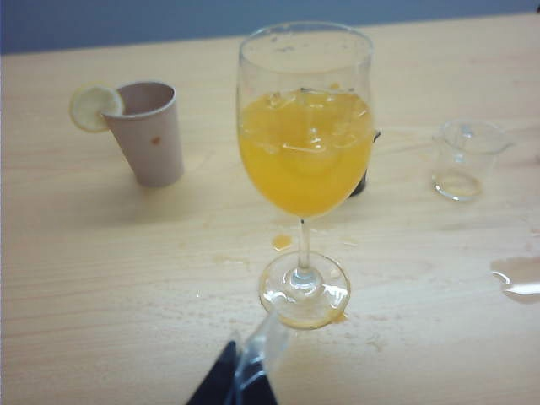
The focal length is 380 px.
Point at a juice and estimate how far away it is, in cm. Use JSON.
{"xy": [306, 139], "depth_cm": 18.9}
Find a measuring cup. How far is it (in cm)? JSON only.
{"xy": [469, 147], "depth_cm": 45.2}
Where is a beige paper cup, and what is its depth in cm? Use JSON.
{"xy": [147, 135], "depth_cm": 37.3}
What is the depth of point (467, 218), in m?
0.37
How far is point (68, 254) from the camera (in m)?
0.36
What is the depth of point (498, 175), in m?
0.42
